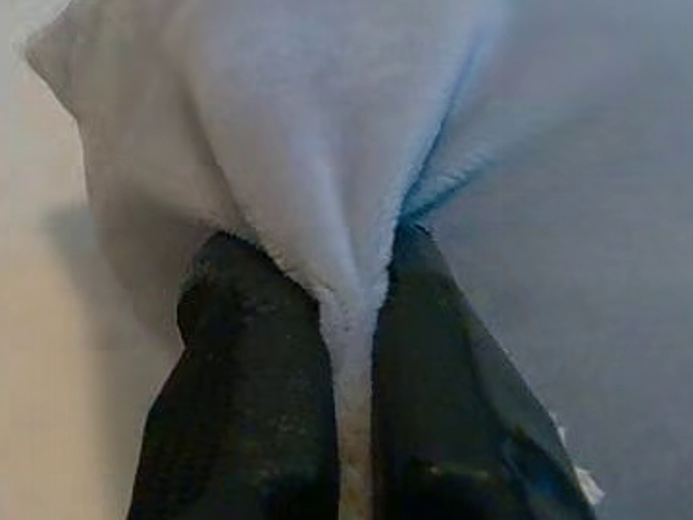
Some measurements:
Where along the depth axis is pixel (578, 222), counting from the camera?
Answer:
10.4 centimeters.
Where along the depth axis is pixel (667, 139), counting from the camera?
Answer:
11.1 centimeters.
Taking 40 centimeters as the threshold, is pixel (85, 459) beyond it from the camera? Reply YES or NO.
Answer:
NO.
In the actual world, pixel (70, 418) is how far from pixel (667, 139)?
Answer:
25.5 centimeters.
